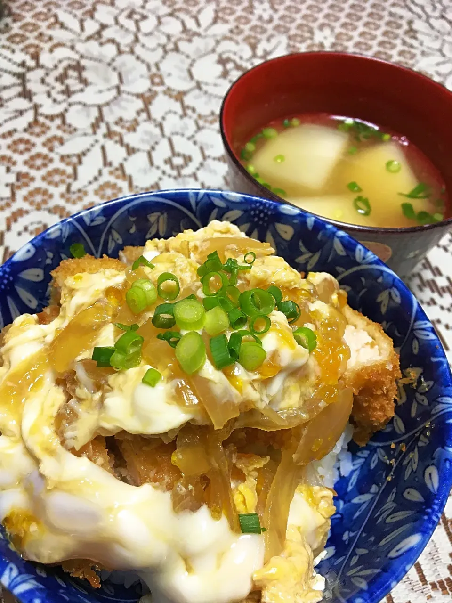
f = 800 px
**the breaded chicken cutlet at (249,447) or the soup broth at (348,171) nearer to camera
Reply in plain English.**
I'd say the breaded chicken cutlet.

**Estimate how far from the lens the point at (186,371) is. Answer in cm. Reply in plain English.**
It's about 24 centimetres away.

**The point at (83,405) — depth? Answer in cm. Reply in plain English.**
Close to 24 centimetres.

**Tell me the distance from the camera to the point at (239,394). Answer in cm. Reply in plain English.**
The depth is 24 centimetres.

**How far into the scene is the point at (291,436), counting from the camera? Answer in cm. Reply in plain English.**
About 26 centimetres from the camera.

